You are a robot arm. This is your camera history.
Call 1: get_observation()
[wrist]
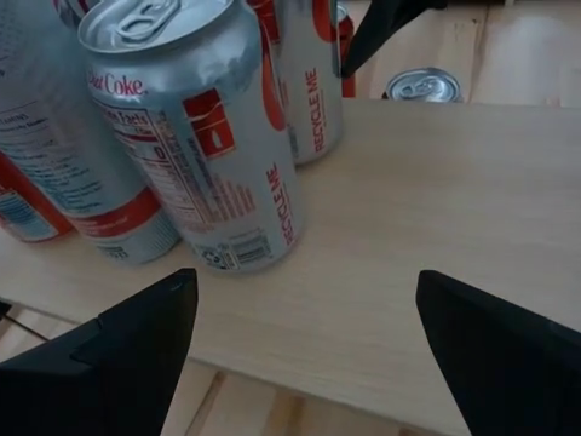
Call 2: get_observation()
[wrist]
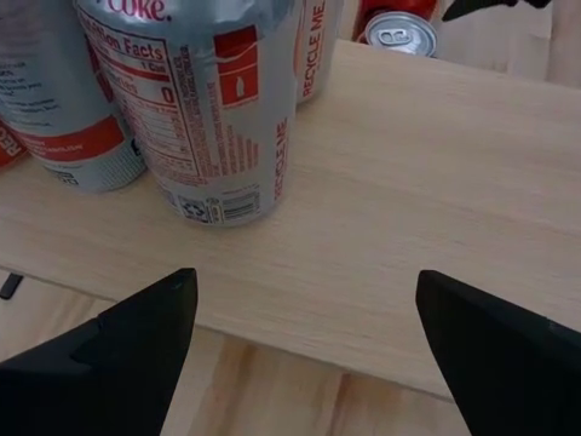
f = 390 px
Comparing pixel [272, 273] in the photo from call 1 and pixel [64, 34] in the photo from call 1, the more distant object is pixel [272, 273] in the photo from call 1.
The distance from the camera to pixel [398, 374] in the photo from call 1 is 16.4 cm.
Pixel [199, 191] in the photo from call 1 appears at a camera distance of 14.6 cm.
